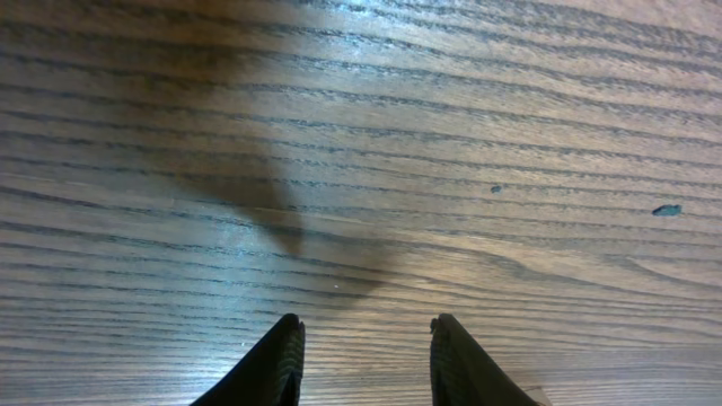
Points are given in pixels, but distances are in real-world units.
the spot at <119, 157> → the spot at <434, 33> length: 0.077m
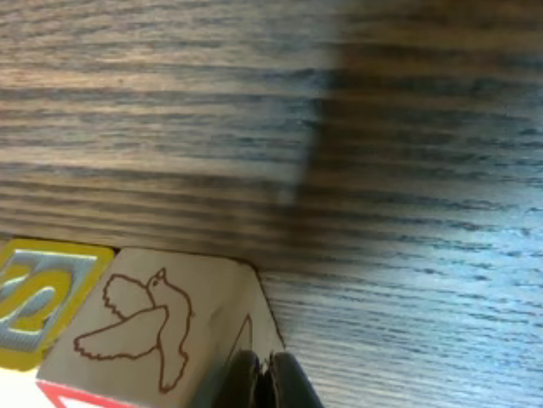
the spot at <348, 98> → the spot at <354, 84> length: 0.002m
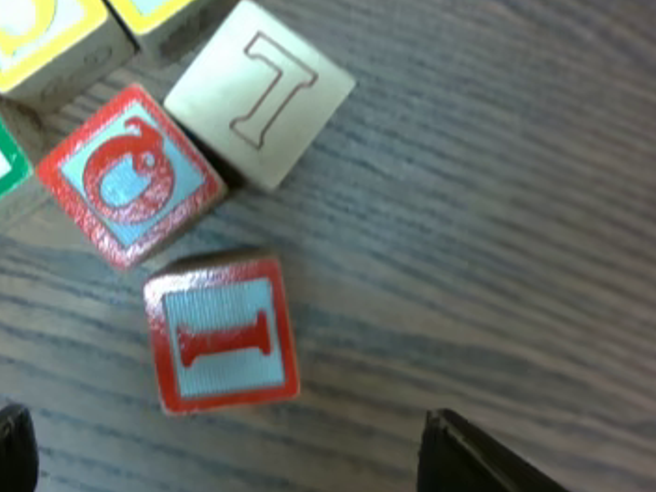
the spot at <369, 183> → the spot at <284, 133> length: 0.039m
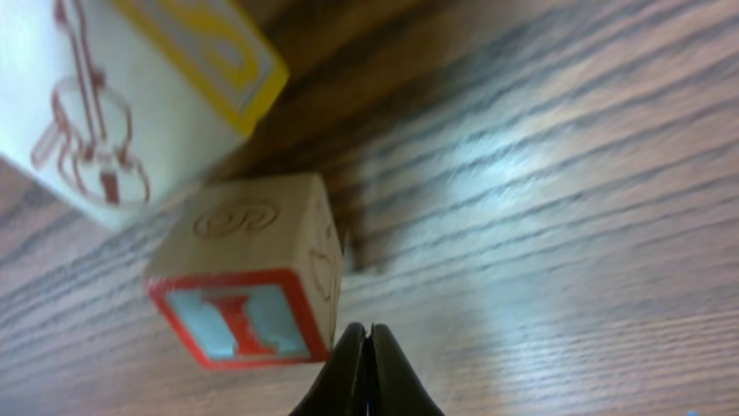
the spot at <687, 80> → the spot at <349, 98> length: 0.066m
